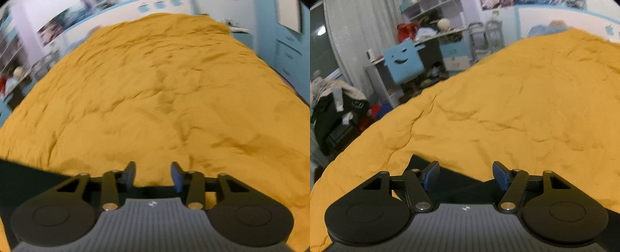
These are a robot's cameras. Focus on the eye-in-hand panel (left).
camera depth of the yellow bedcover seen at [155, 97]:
0.315m
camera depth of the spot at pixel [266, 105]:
0.223m
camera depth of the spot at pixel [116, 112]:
0.319m
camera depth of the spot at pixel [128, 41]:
0.818m
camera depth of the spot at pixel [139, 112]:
0.291m
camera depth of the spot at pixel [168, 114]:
0.268m
